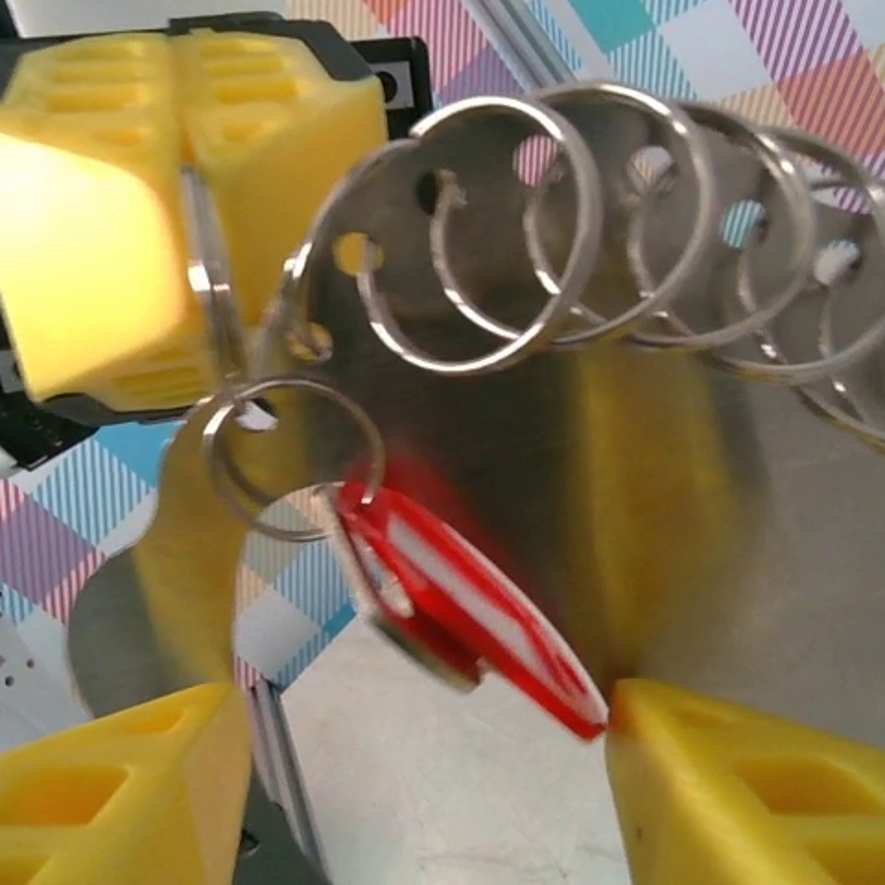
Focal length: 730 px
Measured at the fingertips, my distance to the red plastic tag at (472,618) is 0.024 m.
